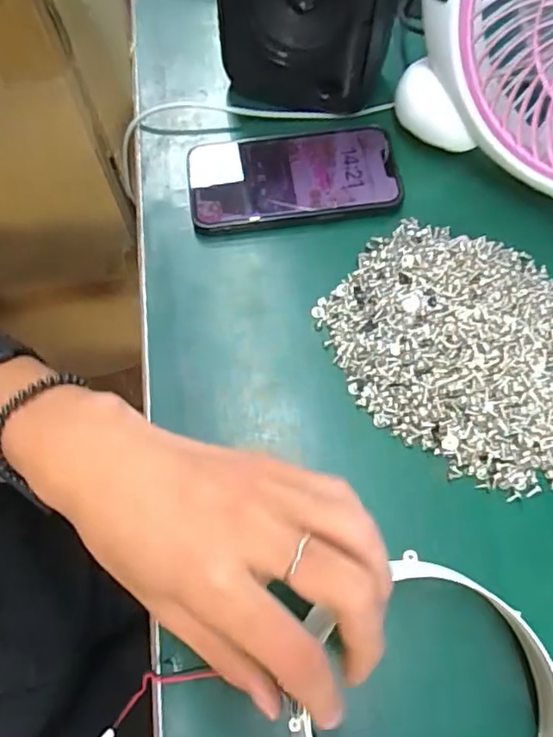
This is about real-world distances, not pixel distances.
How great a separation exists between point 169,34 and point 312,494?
40.6 cm

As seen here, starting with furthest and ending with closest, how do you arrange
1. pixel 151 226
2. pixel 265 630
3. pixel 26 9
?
pixel 151 226
pixel 26 9
pixel 265 630

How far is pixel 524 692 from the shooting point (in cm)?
28.4

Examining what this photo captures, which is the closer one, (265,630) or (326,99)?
(265,630)

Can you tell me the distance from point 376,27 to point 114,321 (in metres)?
0.439

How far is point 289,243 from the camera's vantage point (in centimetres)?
39.2

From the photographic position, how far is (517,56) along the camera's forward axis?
0.329 metres

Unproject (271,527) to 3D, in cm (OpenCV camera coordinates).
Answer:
(-0.2, 6.2, 22.2)

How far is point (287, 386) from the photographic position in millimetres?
358

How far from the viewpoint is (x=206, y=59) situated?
45.1cm

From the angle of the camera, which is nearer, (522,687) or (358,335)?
(522,687)

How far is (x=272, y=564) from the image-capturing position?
21.6 cm

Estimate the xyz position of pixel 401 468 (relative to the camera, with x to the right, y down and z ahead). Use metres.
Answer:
(0.074, 0.060, 0.340)

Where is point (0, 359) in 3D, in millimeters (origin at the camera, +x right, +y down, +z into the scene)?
(-148, -5, 307)

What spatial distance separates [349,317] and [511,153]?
0.151m

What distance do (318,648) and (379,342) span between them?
0.625 ft

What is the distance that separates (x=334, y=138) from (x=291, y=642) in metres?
0.342

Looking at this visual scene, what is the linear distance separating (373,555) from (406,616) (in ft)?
0.334

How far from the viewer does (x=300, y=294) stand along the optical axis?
37.9 cm

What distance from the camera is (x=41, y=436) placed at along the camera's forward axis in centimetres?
26.3

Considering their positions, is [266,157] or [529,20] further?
[266,157]

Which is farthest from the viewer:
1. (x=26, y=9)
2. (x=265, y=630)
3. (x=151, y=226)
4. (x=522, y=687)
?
(x=151, y=226)

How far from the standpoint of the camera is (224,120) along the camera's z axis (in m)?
0.426
